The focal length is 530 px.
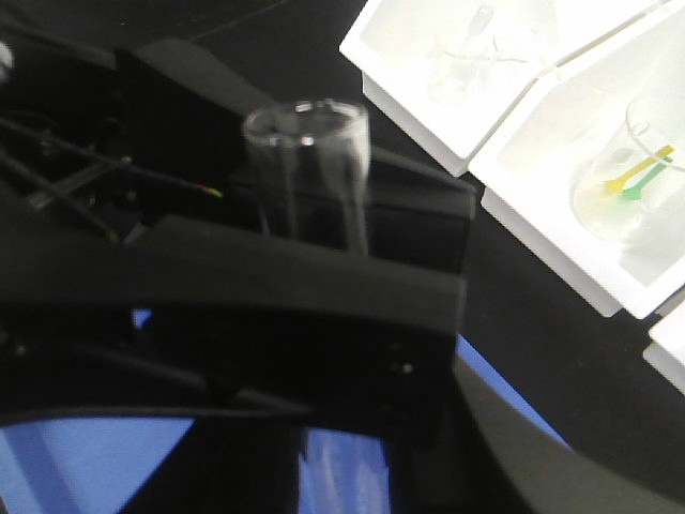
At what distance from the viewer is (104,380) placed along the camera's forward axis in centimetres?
7.7

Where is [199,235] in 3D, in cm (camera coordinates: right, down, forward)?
(-2.1, -0.1, 7.7)

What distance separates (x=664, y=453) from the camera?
352 mm

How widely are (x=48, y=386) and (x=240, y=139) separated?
0.060 metres

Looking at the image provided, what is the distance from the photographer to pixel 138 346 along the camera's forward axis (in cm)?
7.9

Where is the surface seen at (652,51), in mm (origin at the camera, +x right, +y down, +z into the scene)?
(258, -159, 442)

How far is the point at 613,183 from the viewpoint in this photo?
40.2 cm

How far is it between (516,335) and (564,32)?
29.7 cm

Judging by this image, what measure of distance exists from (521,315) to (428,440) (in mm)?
344

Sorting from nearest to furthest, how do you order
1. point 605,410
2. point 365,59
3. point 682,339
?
point 682,339, point 605,410, point 365,59

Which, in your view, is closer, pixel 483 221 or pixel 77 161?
pixel 77 161

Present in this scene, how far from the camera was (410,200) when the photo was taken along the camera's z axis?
11.0 cm

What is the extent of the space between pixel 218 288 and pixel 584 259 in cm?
33.6

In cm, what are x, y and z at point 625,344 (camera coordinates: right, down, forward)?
(20.8, 7.4, 39.2)

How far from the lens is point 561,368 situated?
0.378 metres

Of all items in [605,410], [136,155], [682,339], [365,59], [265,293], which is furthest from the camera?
[365,59]

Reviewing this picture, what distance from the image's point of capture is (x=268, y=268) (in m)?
0.075

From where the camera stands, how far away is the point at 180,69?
0.122m

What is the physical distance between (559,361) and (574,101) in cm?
20.7

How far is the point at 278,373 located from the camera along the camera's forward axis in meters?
0.077

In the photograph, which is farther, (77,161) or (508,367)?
(508,367)

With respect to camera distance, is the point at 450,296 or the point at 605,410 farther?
the point at 605,410

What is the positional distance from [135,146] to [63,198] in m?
0.024
